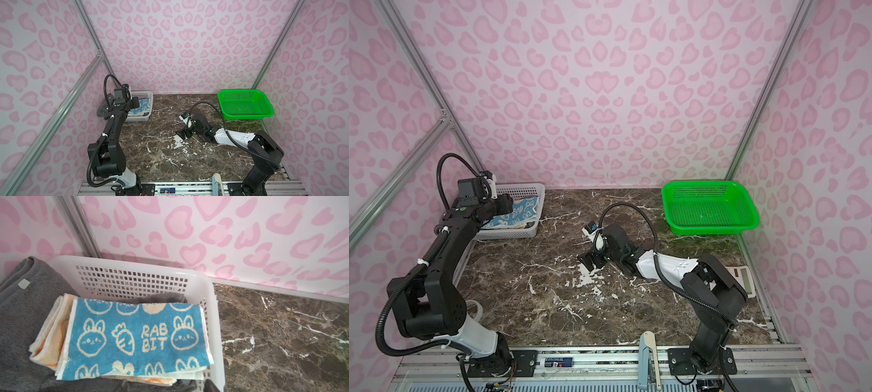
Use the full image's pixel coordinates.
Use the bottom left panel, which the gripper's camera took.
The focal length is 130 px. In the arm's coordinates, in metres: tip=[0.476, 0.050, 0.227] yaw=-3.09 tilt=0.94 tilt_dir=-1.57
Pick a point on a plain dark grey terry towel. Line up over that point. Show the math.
Plain dark grey terry towel: pixel (11, 336)
Spot straight below the gripper: (156, 384)
Error right in the image ≈ -0.201 m
Error up in the image ≈ 0.055 m
Image right, in the arm's axes = (cos(yaw), sin(yaw)) = (cos(-3.09), sin(-3.09)) = (-0.999, -0.052)
Image up, in the arm's axes = (-sin(yaw), cos(yaw)) = (0.052, -0.999)
Move = error right × image right + error up × image up = -0.201 × (-0.999, -0.052) + 0.055 × (0.052, -0.999) = (0.204, -0.044) m
Target = tip + move = (0.476, 0.050) + (0.204, -0.044) = (0.680, 0.006) m
Distance to move = √(0.204² + (-0.044)²) = 0.209 m
Lined up to begin with (within 0.02 m)? 0.209 ≥ 0.02, so no
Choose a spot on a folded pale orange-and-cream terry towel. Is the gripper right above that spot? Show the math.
Folded pale orange-and-cream terry towel: pixel (48, 340)
Spot straight below the gripper: (156, 384)
Error right in the image ≈ -0.167 m
Error up in the image ≈ 0.057 m
Image right, in the arm's axes = (cos(yaw), sin(yaw)) = (cos(-3.09), sin(-3.09)) = (-0.999, -0.052)
Image up, in the arm's axes = (-sin(yaw), cos(yaw)) = (0.052, -0.999)
Move = error right × image right + error up × image up = -0.167 × (-0.999, -0.052) + 0.057 × (0.052, -0.999) = (0.170, -0.048) m
Target = tip + move = (0.476, 0.050) + (0.170, -0.048) = (0.646, 0.002) m
Distance to move = √(0.170² + (-0.048)²) = 0.177 m
Lined up (within 0.02 m)? 0.177 ≥ 0.02, so no
